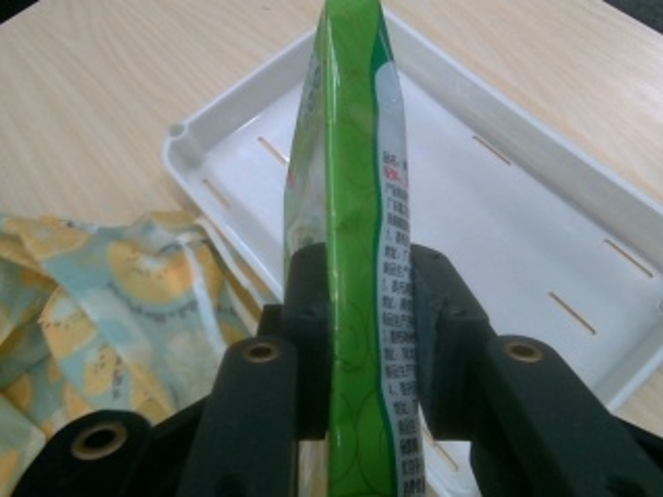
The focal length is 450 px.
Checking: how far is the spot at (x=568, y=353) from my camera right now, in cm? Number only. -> 27.9
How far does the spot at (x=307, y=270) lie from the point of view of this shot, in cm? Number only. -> 9.0
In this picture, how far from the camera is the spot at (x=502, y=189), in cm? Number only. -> 32.6
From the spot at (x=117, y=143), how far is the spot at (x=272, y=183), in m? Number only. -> 0.148
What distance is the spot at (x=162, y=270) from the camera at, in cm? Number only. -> 26.1
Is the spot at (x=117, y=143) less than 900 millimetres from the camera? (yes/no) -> yes
